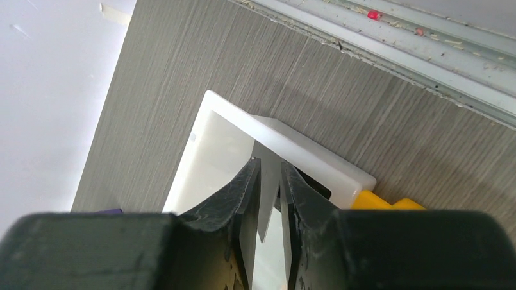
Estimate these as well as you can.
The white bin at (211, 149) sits 7 centimeters from the gripper's fingertips.
